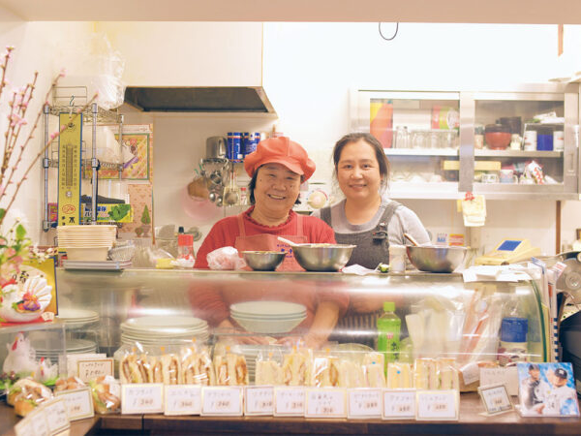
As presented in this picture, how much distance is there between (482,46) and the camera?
487 cm

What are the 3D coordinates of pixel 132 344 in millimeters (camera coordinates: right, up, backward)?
(-556, -443, -1931)

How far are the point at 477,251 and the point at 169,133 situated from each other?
2863mm

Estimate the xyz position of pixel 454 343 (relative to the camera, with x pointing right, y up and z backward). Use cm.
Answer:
(59, -45, -198)

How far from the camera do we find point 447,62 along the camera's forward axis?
191 inches

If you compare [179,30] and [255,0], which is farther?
[179,30]

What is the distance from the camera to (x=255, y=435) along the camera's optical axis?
1.67 m

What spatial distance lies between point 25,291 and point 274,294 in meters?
0.84

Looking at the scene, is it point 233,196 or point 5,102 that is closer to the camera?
point 5,102

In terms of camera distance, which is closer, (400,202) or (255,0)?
(255,0)

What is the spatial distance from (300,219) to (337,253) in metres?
0.90

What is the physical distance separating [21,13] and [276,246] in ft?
5.26

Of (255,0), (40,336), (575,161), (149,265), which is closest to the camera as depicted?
(40,336)

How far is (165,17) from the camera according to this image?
2.52 m

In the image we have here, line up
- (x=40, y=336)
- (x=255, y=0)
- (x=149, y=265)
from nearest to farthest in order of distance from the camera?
1. (x=40, y=336)
2. (x=255, y=0)
3. (x=149, y=265)

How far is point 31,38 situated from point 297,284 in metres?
1.96

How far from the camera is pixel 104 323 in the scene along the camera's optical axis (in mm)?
2008

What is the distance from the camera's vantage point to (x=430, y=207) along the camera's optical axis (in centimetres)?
486

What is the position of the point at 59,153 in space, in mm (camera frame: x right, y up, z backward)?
(-1283, 358, -3053)

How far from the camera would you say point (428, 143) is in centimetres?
460

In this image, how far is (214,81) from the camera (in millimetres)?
3647

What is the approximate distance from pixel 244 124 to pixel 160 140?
75cm

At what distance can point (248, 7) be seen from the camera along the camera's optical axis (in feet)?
7.85
